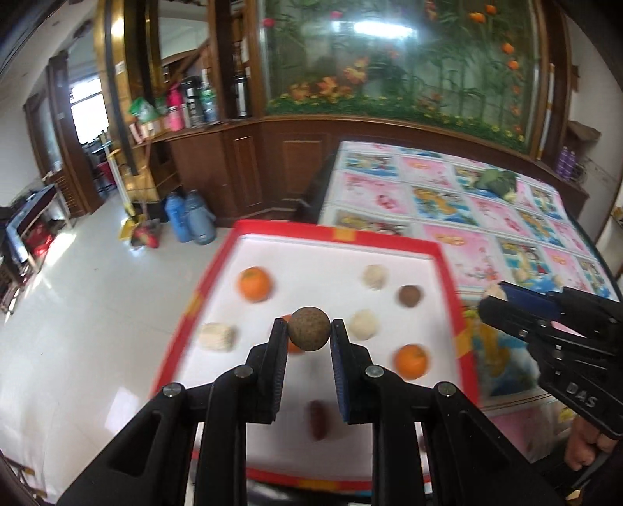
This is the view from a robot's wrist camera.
- Check whether the distance from the camera to the point at column 500, row 265 is below 45cm. (yes/no)
= Yes
- Tell me the distance from the viewpoint to the point at column 263, row 274. Measure in centimeters. Number only.
= 22.9
- Depth reading at the point at column 340, row 308 in centimeters? Number only.
= 23.5
